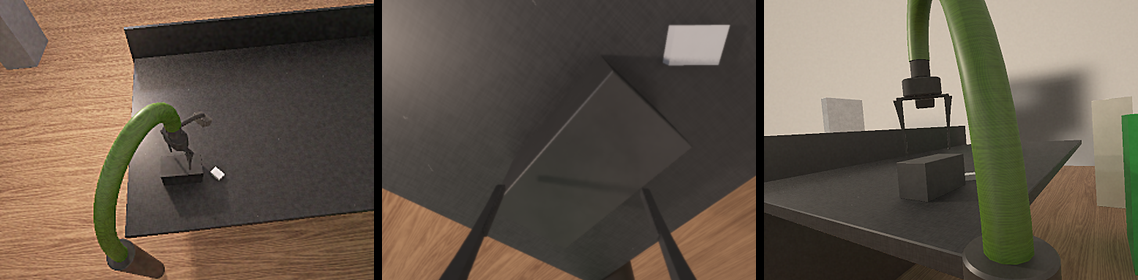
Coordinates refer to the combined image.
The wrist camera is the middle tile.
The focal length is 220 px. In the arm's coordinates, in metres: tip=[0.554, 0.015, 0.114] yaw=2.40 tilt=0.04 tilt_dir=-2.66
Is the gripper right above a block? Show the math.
Block: at (695, 44)
Spot straight below the gripper: (573, 175)
Error right in the image: about 0.099 m
Error up in the image: about 0.089 m
Image right, in the arm's axes = (cos(yaw), sin(yaw)) = (cos(2.40), sin(2.40)) = (-0.737, 0.675)
Image up, in the arm's axes = (-sin(yaw), cos(yaw)) = (-0.675, -0.737)
Move = error right * image right + error up * image up = 0.099 * (-0.737, 0.675) + 0.089 * (-0.675, -0.737) = (-0.133, 0.001) m
Target = tip + move = (0.554, 0.015) + (-0.133, 0.001) = (0.421, 0.016) m
Distance to move = sqrt((-0.133)^2 + 0.001^2) = 0.133 m
Lined up (within 0.02 m)? 0.133 >= 0.02, so no
